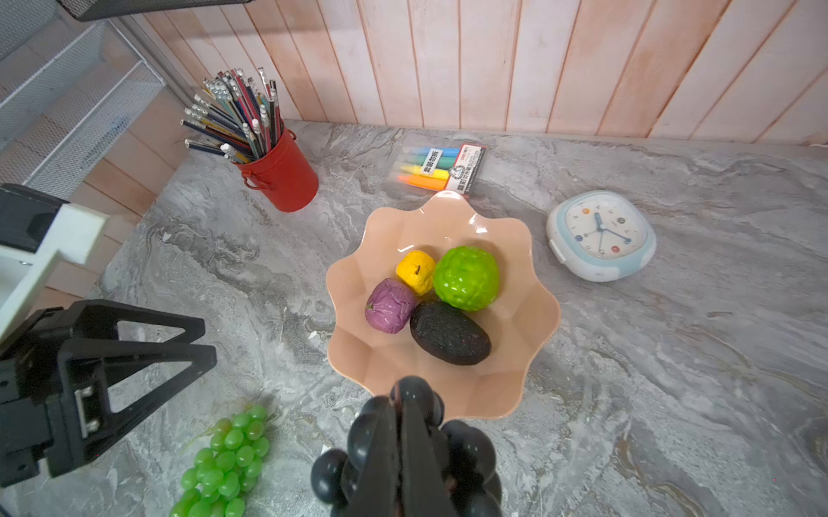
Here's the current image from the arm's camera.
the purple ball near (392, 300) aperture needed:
4.9 cm
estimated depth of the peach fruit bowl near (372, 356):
33.5 cm
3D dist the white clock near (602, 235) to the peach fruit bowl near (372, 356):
29.8 cm
